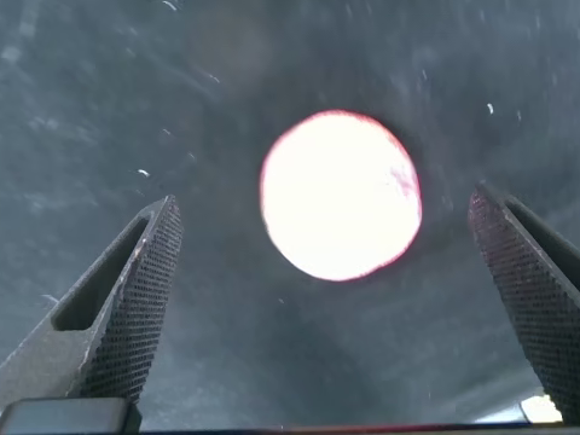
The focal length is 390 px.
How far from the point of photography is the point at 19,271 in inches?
8.50

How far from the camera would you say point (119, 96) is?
180 millimetres

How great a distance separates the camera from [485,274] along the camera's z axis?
237mm

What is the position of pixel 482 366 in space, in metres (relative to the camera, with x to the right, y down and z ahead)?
(0.135, 0.104, 0.270)

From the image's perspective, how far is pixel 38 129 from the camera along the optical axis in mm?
184

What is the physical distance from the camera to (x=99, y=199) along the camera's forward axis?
0.20 metres

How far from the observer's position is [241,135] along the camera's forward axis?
7.58 inches

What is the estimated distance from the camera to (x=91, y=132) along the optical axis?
18.7cm

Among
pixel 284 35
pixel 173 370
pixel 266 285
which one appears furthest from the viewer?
pixel 173 370

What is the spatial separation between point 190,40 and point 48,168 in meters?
0.10

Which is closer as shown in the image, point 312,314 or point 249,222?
point 249,222

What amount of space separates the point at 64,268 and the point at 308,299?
14.0 cm

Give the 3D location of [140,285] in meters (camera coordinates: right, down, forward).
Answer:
(-0.035, 0.016, 0.091)

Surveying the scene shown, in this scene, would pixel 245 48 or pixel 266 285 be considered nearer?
pixel 245 48

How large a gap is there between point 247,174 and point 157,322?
0.371ft

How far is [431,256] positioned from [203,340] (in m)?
0.15

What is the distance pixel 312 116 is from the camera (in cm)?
19.1

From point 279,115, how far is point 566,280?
14.0cm

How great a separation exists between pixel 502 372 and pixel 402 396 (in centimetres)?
7.2

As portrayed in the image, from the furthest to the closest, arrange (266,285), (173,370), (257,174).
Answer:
(173,370) → (266,285) → (257,174)

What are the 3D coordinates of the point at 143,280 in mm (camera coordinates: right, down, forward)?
(-34, 15, 92)

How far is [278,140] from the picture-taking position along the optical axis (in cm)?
19.5

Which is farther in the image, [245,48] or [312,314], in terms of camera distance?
[312,314]
